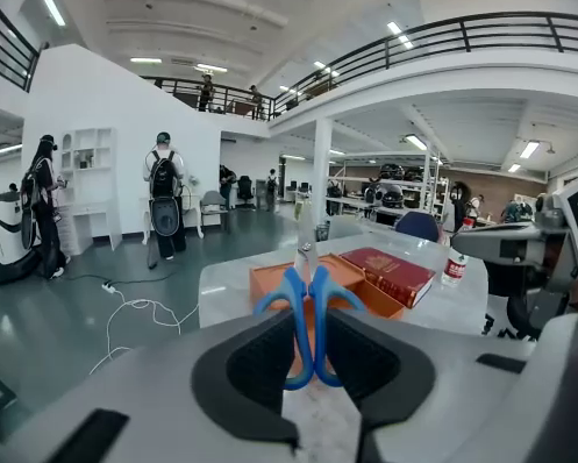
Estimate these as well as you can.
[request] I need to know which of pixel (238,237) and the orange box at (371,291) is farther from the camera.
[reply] pixel (238,237)
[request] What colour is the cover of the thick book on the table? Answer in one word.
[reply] Red
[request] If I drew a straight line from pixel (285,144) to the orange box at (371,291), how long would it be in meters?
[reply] 6.1 metres
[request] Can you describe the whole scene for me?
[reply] This is a large indoor workspace with white walls, a dark shiny floor and an upper level with black railings. Several people are standing around, some wearing gear on their backs, and there are shelves and chairs in the background. In the foreground, a gripper is over a pale table that holds a book and an open orange container.
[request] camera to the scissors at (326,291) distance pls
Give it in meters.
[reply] 0.1 metres
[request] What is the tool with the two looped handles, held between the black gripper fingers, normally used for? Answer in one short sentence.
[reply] It is normally used for cutting things such as paper or thread.
